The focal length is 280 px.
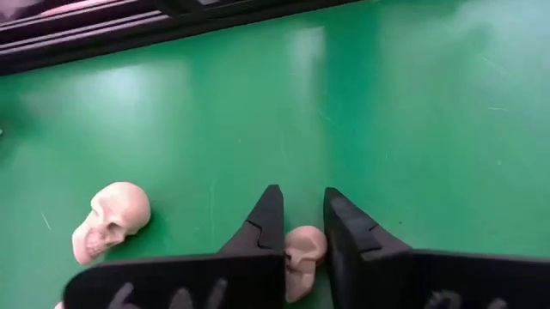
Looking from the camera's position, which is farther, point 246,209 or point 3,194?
point 3,194

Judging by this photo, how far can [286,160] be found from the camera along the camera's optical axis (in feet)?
0.382

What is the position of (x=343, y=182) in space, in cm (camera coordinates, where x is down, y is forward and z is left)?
(1.0, 10.7, -2.5)

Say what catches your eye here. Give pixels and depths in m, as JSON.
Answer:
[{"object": "small tan skull", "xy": [302, 251], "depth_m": 0.089}]

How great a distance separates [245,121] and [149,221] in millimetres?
59

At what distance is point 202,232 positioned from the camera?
0.353 feet

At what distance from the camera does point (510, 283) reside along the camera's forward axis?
3.7 centimetres

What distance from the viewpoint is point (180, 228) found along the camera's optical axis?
0.360ft

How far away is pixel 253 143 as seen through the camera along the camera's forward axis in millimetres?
123

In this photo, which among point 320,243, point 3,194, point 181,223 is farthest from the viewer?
point 3,194

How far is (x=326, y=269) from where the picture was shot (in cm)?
9.1

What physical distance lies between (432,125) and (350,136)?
1.29 inches

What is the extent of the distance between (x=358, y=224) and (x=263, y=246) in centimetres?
2.8

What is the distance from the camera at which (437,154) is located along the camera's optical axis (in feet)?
0.345

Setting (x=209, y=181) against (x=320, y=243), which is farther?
(x=209, y=181)

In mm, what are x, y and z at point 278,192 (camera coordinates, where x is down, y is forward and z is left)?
(13, 101, -1)

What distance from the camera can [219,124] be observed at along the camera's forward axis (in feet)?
0.432
